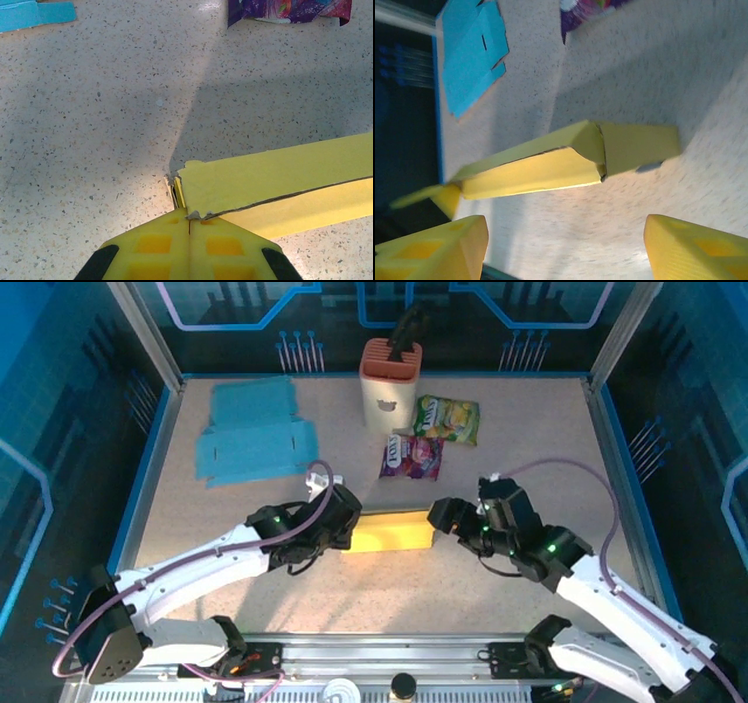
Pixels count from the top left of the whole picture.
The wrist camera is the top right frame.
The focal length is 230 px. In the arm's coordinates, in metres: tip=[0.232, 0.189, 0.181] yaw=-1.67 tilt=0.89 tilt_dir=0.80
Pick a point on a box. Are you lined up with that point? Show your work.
Box: at (567, 157)
Going straight down, the gripper lands at: (691, 183)
Offset right in the picture: about -0.030 m
Offset up in the picture: about 0.027 m
Picture right, in the arm's axes = (cos(yaw), sin(yaw)) = (cos(-1.67), sin(-1.67)) = (-0.099, -0.995)
Picture up, in the arm's axes = (-sin(yaw), cos(yaw)) = (0.995, -0.099)
Move = offset right * picture right + offset up * picture up = -0.030 * (-0.099, -0.995) + 0.027 * (0.995, -0.099) = (0.030, 0.027) m
Target = tip + move = (0.232, 0.189) + (0.030, 0.027) = (0.262, 0.216) m
Distance to move = sqrt(0.030^2 + 0.027^2) = 0.040 m
Lined up (within 0.02 m)? 0.040 >= 0.02, so no
